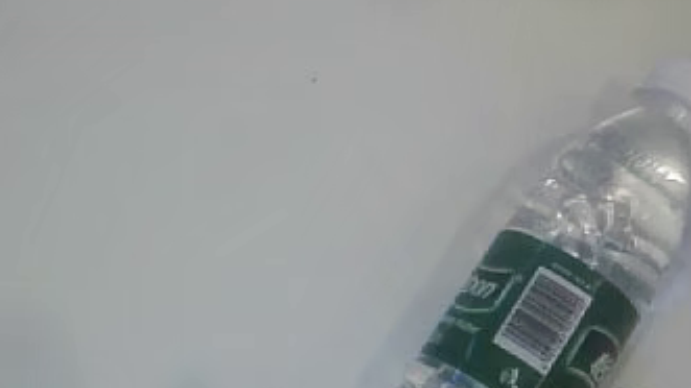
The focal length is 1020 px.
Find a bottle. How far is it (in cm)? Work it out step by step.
Pixel: (535, 332)
Opposite edges: (507, 224), (646, 313)
Size in pixels = √((646 - 507)² + (313 - 224)²) = 165 px
Physical size ≈ 5.8 cm
Depth = focal length · physical size / size in pixels = 1020 · 5.8 / 165 = 35.9 cm
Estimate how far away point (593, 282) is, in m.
0.35
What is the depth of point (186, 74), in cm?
48.7
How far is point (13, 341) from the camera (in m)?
0.45
